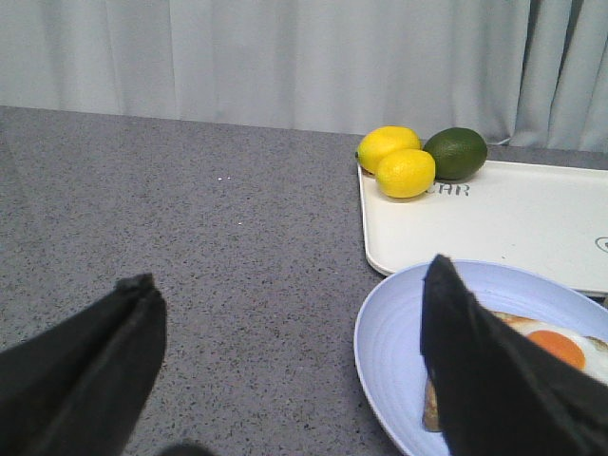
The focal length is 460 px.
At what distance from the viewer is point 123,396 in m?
0.09

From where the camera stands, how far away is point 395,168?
0.54 metres

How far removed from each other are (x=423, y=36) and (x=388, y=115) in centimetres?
12.4

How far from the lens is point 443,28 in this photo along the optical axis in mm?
657

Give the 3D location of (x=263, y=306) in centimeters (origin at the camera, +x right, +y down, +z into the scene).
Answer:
(-3.5, 8.6, 40.1)

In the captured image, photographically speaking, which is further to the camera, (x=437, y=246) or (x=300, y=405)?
(x=437, y=246)

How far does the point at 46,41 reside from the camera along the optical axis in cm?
69.4

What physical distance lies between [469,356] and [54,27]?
76.9 cm

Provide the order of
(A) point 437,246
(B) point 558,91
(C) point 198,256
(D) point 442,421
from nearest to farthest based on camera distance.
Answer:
(D) point 442,421 → (C) point 198,256 → (A) point 437,246 → (B) point 558,91

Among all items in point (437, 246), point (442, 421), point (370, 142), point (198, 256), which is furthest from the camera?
point (370, 142)

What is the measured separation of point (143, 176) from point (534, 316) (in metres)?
0.46

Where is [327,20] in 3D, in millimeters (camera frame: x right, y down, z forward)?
(32, -264, 664)

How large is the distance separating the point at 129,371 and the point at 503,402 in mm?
68

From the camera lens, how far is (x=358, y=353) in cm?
32.4

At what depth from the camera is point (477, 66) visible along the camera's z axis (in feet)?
2.25

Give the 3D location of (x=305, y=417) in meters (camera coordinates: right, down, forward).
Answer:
(0.000, 0.141, 0.314)

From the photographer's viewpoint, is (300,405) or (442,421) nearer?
(442,421)

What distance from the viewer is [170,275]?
428 mm

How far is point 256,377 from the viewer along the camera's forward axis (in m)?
0.34

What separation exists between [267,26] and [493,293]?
47.2 cm

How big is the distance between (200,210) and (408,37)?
387mm

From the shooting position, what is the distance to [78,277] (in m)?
0.42

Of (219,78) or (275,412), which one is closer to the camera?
(275,412)
